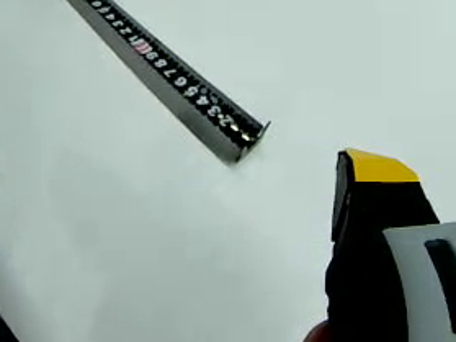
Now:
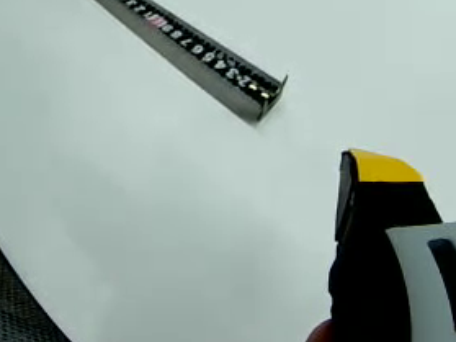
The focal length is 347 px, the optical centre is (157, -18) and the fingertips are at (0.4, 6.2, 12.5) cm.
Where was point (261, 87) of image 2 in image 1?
[242, 129]
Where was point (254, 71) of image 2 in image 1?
[236, 111]
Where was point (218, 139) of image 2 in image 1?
[194, 177]
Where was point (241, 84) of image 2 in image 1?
[221, 123]
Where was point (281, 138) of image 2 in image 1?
[258, 180]
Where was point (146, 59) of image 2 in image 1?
[129, 85]
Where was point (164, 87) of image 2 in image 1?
[144, 118]
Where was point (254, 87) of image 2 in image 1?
[234, 128]
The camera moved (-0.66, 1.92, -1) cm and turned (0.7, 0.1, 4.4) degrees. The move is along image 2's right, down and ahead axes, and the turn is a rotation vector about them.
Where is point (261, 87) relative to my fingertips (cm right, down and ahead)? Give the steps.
Match in image 1: (242, 129)
Lens distortion: too large to triangulate
Estimated depth: about 19.0 cm
Right of the camera: about 6.1 cm
Down from the camera: about 6.2 cm
From the fingertips = (right, down, depth) - fingertips = (6.1, 6.2, 19.0) - (0.4, 6.2, 12.5) = (5.7, 0.0, 6.5) cm
Would closing now pinch that exact spot? no
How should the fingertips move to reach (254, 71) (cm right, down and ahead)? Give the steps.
Match in image 1: (236, 111)
Lens distortion: too large to triangulate
Estimated depth: about 20.1 cm
Right of the camera: about 5.9 cm
Down from the camera: about 5.4 cm
From the fingertips = (right, down, depth) - fingertips = (5.9, 5.4, 20.1) - (0.4, 6.2, 12.5) = (5.5, -0.8, 7.6) cm
Would closing now pinch that exact spot? no
